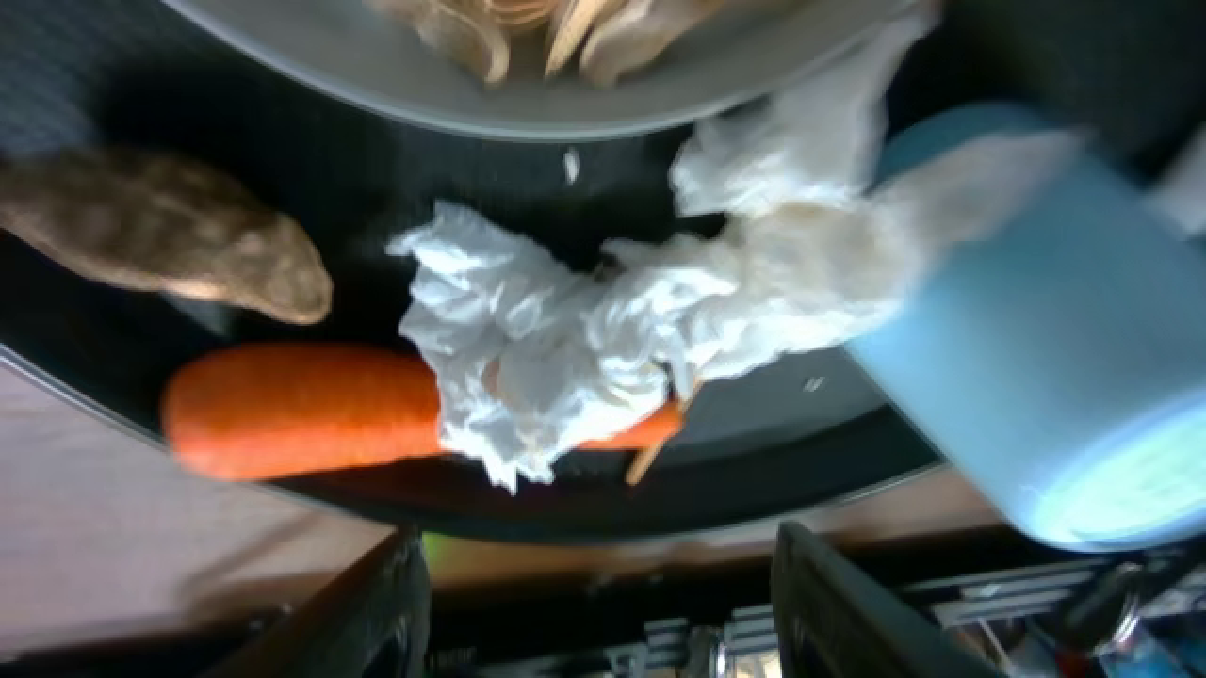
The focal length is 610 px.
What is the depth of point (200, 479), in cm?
19.9
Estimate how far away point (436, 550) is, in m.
0.24
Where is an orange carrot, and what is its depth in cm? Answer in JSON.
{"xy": [283, 411], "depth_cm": 14.1}
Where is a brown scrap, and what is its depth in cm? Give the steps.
Position in the image: (170, 226)
Edge pixels: (154, 291), (182, 155)
Apparent span = √((182 − 154)² + (291 − 155)²) = 139 px
Real span ≈ 2.8 cm
Distance from the camera = focal length × real span ÷ apparent span = 610 × 2.8 ÷ 139 = 12.3 cm
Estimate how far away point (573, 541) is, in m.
0.21
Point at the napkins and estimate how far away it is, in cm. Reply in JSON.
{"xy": [566, 321], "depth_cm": 15.5}
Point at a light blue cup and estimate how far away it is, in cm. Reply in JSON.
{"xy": [1035, 358], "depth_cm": 12.4}
